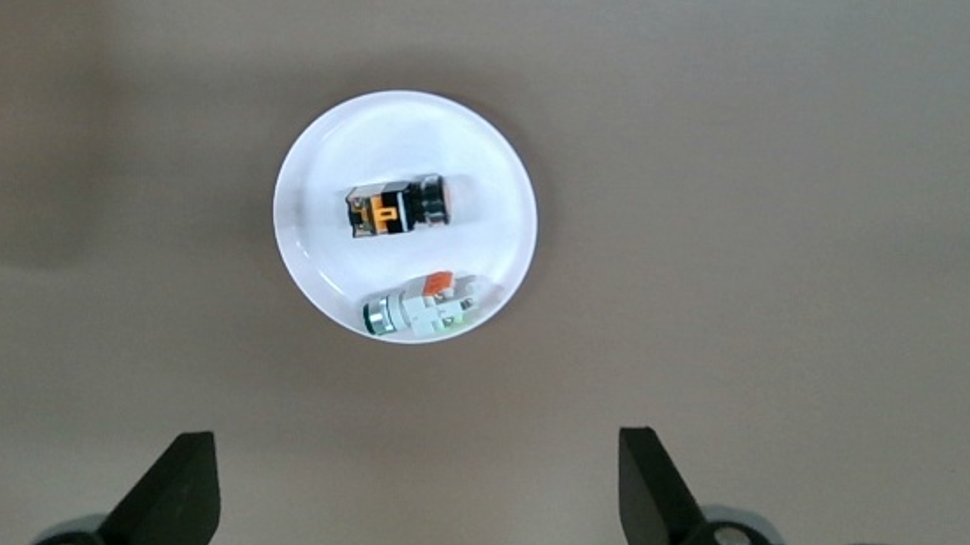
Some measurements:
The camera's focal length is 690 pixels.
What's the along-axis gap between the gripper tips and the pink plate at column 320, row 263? 33.4 centimetres
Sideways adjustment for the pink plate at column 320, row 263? Left by 9.0 centimetres
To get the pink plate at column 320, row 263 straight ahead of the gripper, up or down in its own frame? Down
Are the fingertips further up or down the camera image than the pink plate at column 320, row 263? Down
